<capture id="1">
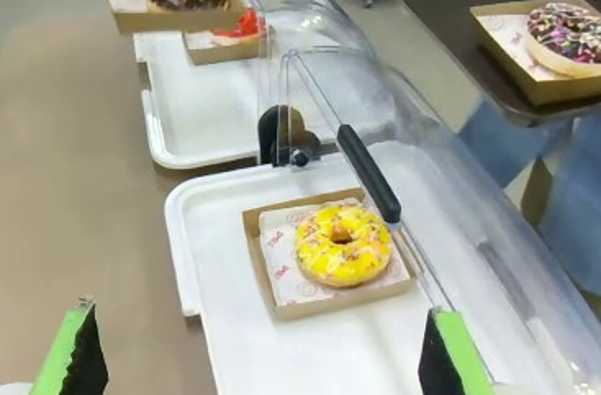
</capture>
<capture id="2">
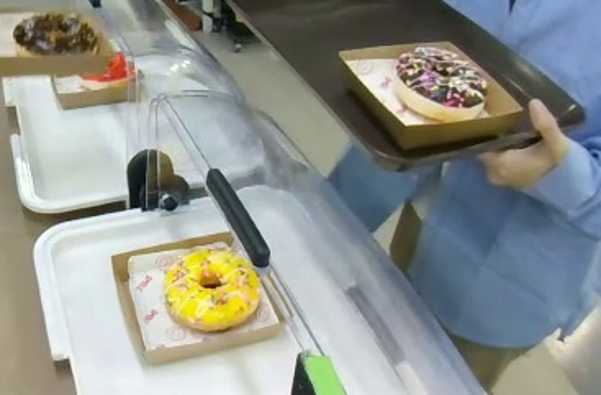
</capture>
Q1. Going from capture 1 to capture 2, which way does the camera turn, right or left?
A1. right

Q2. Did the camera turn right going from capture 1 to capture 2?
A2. yes

